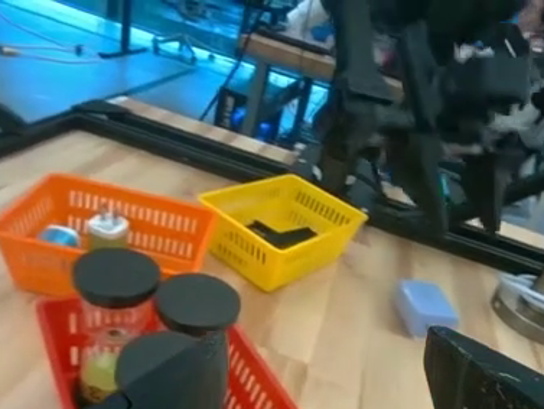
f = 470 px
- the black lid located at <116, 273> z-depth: 24.9 centimeters.
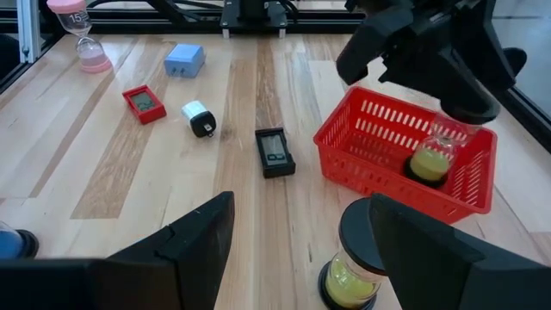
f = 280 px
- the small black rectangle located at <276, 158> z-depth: 30.9 centimeters.
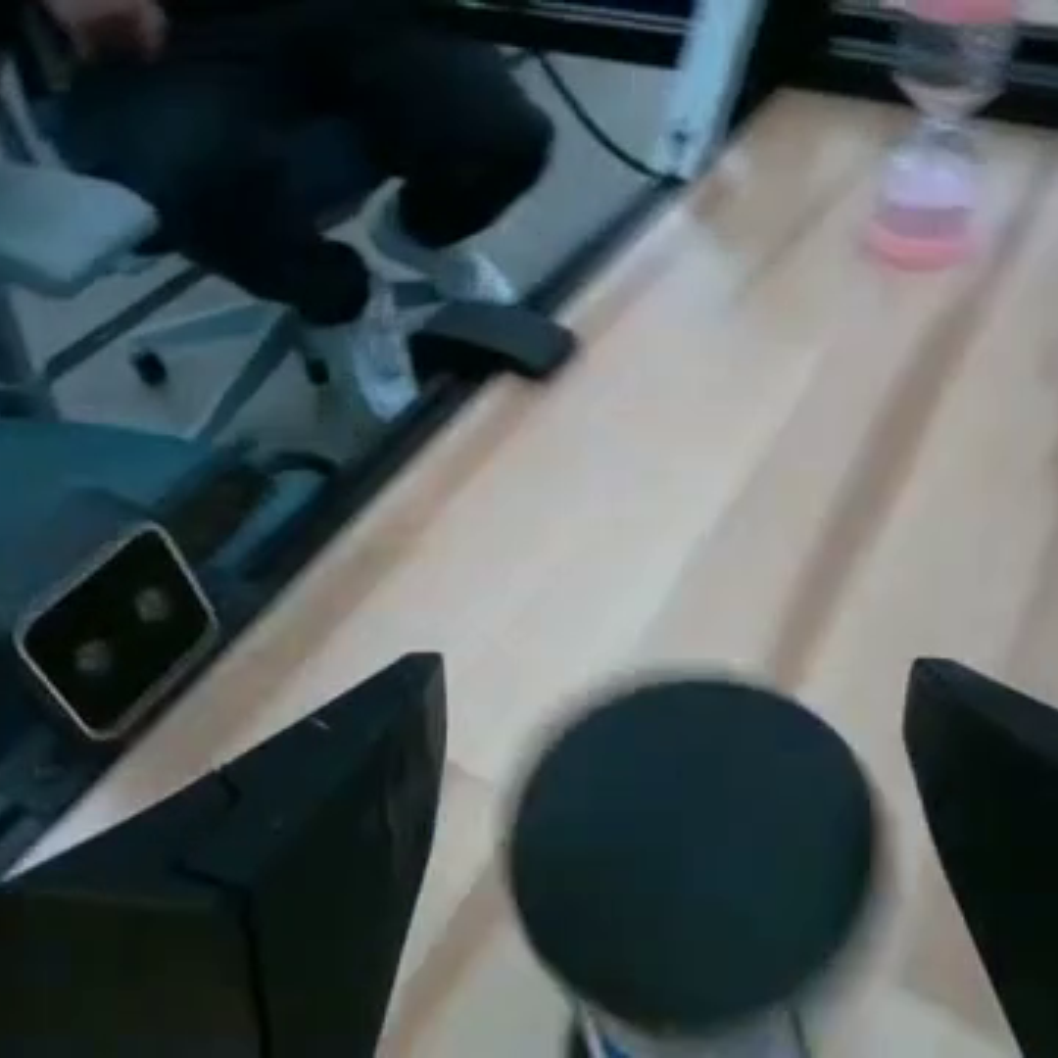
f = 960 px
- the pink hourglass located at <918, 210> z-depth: 36.2 centimeters.
